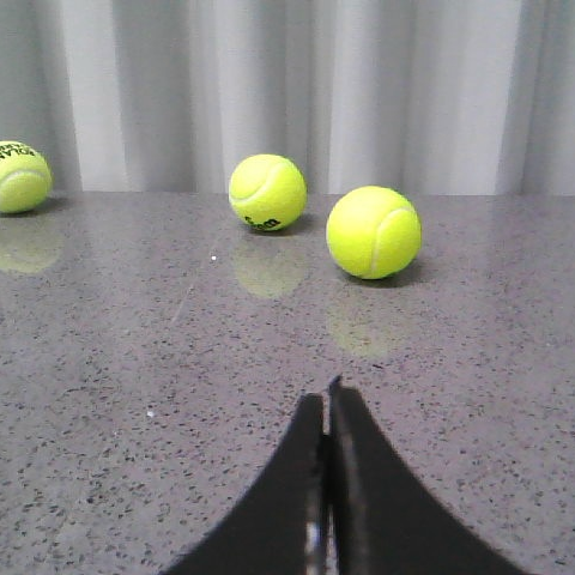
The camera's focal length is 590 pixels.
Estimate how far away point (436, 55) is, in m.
0.615
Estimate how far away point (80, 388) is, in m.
0.295
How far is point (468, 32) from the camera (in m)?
0.597
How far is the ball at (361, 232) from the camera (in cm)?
41.0
